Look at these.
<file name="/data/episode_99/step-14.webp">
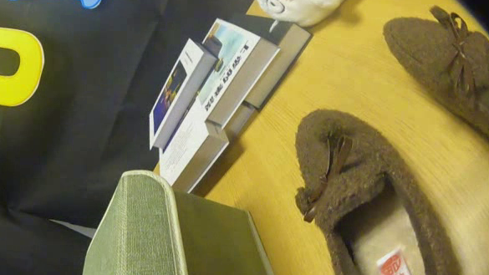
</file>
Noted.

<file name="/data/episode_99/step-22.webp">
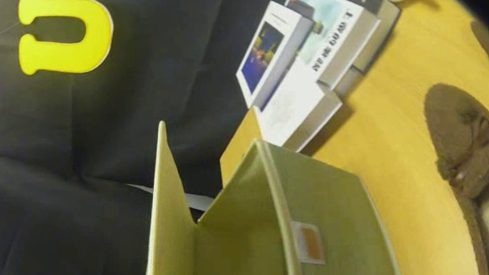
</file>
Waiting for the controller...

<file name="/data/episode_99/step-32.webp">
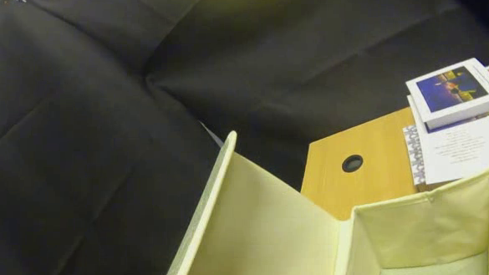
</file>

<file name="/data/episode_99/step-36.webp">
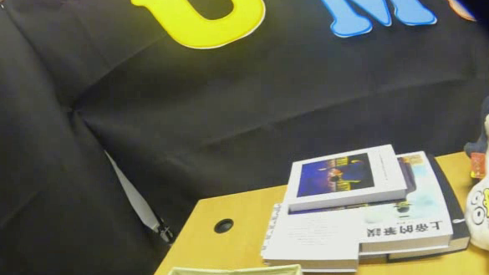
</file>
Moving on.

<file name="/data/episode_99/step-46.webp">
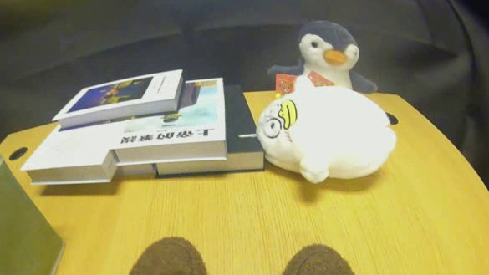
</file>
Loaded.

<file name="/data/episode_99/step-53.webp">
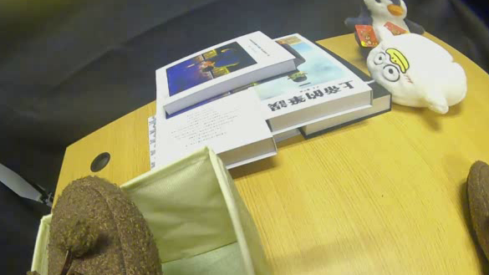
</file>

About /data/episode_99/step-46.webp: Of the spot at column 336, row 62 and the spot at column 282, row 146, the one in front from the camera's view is the spot at column 282, row 146.
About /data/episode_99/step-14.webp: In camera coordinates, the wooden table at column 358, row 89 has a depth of 0.285 m.
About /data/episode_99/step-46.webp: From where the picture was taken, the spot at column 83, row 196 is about 0.352 m away.
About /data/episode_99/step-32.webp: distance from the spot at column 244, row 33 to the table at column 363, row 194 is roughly 0.545 m
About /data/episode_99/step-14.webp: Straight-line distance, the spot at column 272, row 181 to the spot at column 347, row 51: 0.218 m.
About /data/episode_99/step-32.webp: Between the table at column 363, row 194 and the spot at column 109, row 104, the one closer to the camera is the table at column 363, row 194.
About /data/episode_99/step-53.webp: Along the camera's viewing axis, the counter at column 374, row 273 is 0.242 m out.
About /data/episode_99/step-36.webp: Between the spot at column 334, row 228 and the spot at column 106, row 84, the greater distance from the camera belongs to the spot at column 106, row 84.
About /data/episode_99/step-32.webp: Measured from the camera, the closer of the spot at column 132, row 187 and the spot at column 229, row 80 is the spot at column 132, row 187.
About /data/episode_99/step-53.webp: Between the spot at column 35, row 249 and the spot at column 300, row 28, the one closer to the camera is the spot at column 35, row 249.
